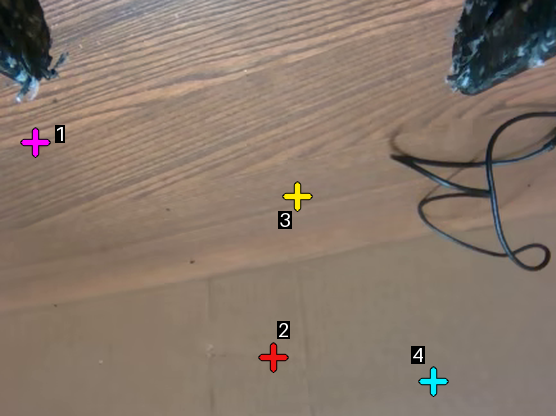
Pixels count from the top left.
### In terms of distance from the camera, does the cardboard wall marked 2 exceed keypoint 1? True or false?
true

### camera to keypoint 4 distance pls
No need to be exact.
approximately 53 centimeters

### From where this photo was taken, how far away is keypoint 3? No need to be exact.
approximately 48 centimeters

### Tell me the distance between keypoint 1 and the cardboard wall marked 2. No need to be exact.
approximately 42 centimeters

